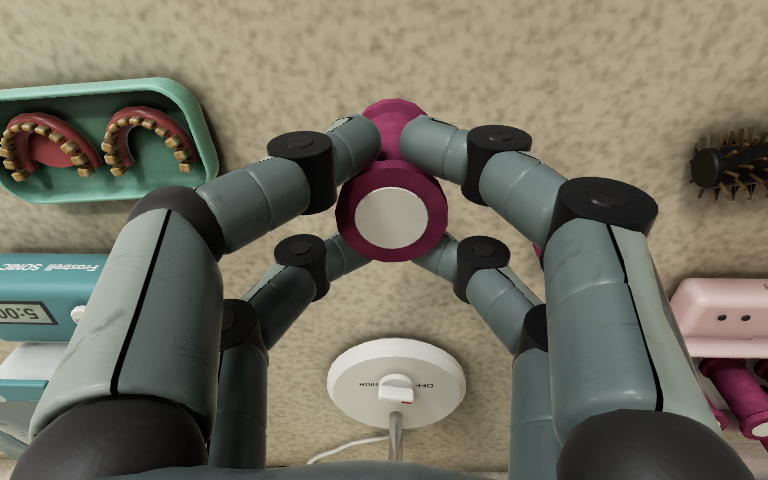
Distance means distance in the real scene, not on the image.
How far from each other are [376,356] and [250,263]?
0.143 m

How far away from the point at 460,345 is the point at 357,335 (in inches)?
3.99

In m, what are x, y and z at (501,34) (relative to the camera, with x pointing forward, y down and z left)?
(0.237, -0.118, -0.067)

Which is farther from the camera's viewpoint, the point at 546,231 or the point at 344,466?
the point at 546,231

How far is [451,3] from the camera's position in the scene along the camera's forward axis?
229 mm

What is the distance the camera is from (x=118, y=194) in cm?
28.9

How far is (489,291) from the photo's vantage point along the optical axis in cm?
11.5

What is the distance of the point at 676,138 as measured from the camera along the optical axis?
0.891ft

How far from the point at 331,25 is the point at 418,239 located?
0.170m

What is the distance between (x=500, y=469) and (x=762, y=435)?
318 millimetres

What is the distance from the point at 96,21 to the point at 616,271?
0.299m

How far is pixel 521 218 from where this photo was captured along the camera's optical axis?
0.090m

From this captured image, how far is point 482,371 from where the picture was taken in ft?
1.409

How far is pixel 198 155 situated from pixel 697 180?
1.080 feet

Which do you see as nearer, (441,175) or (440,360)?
(441,175)

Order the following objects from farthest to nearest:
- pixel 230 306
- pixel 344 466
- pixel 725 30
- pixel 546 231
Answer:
pixel 725 30 → pixel 230 306 → pixel 546 231 → pixel 344 466

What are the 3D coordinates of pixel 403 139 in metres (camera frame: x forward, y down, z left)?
(0.116, -0.028, -0.005)

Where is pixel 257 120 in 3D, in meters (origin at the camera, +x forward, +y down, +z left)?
(0.273, -0.079, 0.083)

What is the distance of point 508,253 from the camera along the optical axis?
0.125 meters

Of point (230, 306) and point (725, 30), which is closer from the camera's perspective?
point (230, 306)

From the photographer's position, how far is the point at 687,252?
32.8 cm

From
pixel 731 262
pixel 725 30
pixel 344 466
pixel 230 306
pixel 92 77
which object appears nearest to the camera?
pixel 344 466

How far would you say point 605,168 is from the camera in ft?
0.939
